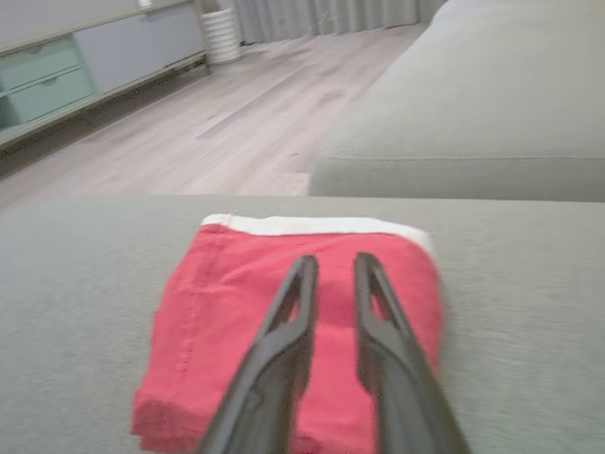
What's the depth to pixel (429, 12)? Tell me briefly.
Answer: Approximately 340.9cm.
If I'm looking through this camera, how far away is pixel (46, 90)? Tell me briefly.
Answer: 217.2cm, roughly.
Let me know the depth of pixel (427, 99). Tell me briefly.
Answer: 65.1cm.
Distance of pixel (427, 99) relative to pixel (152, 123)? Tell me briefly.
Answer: Somewhere around 200.6cm.
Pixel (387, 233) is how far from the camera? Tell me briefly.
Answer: About 25.4cm.
